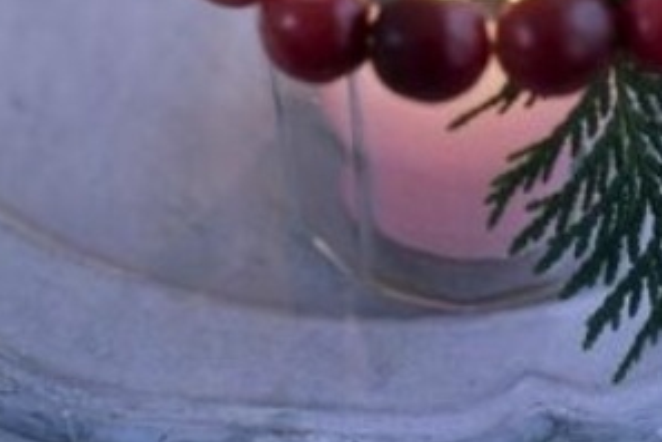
From the red cranberry garland at (429, 21) to the lit candle at (424, 135) it is 0.049 metres.
From the viewpoint of this photo, the cranberry at (556, 39) is 0.530 metres away.
